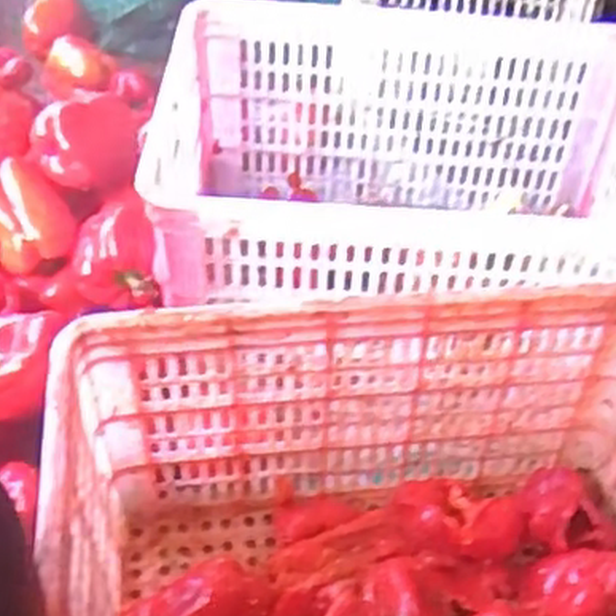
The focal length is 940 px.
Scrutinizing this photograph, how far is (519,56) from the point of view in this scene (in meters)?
1.100

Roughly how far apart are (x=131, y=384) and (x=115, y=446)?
7.8cm

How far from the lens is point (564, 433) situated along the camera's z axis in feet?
3.001

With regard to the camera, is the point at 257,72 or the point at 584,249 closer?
the point at 584,249

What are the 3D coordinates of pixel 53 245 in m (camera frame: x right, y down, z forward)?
(-0.257, -0.062, 0.970)

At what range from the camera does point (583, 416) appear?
897 mm

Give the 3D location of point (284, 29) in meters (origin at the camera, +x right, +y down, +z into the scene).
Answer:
(-0.026, -0.309, 1.064)

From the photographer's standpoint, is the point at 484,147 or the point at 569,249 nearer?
the point at 569,249

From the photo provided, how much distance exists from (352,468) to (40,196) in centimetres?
41.8

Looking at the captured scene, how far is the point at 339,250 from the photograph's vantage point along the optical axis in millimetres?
853

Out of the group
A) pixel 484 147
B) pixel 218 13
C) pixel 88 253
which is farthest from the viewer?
pixel 484 147

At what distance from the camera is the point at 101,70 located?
1339mm

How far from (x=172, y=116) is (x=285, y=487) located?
1.240 ft

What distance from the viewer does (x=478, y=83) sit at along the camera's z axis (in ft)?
3.656

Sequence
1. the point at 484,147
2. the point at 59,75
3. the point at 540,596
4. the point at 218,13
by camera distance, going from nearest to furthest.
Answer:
the point at 540,596 < the point at 218,13 < the point at 484,147 < the point at 59,75

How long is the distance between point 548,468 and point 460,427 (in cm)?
11.8

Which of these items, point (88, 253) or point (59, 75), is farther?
point (59, 75)

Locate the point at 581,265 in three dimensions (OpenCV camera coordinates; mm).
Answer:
(247, -39, 842)

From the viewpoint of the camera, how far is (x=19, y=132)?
1.024 m

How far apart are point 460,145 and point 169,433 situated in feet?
1.810

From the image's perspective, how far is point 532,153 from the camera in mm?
1177

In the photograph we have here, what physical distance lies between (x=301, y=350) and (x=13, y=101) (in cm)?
51.9

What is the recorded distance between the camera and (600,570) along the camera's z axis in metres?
0.778
